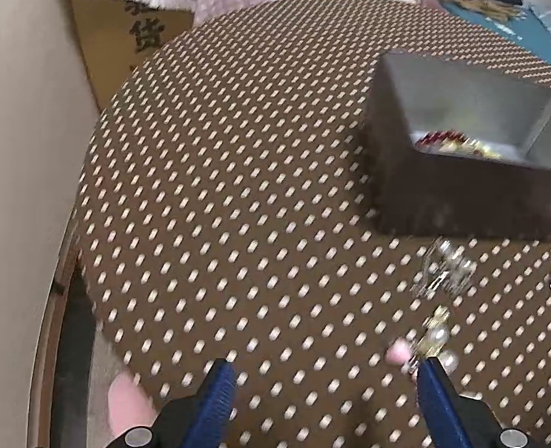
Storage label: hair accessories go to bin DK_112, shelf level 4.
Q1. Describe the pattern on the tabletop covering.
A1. It has rows of small white dots on a brown background.

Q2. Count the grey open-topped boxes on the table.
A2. Just one

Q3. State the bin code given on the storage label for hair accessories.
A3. The bin code for hair accessories is DK_112.

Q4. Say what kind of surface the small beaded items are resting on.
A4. They are resting on a table with a curved edge.

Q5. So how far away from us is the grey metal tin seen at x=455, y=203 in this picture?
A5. about 0.178 m

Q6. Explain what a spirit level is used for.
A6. A spirit level is used to check whether a surface is perfectly horizontal or vertical.

